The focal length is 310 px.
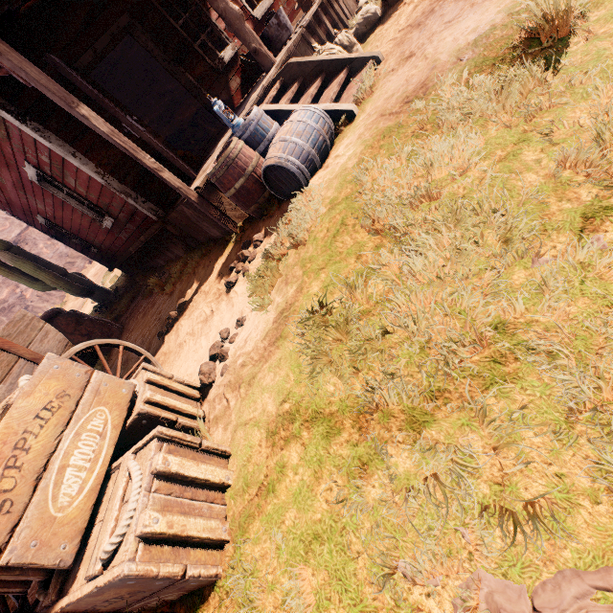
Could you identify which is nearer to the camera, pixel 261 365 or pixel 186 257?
pixel 261 365

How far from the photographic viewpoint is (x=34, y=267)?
9336mm

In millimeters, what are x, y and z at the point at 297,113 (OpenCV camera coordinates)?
(-113, -2397, 3807)

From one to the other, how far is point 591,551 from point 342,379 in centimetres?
112

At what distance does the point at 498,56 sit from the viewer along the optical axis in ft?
8.20

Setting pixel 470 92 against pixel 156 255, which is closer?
pixel 470 92

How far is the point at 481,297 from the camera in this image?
1543 millimetres

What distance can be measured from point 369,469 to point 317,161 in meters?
3.39

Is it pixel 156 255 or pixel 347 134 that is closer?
pixel 347 134

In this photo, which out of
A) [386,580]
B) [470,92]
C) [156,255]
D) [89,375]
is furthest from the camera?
[156,255]

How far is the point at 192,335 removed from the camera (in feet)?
13.0

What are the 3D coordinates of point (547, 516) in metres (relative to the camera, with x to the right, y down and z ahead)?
(0.88, 0.77, 1.12)

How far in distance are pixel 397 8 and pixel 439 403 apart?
23.6 ft

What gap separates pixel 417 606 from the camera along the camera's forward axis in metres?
1.15

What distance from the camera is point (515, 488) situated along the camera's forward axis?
1.20m

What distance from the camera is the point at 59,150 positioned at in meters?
5.02

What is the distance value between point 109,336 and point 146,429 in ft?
21.0

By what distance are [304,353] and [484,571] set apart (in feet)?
4.05

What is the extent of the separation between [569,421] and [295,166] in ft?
10.9

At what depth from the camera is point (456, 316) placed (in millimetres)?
1656

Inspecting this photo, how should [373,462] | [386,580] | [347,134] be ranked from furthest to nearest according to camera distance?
[347,134], [373,462], [386,580]

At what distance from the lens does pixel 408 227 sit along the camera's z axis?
207 centimetres

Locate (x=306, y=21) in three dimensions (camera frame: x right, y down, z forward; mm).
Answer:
(9, -5367, 5773)
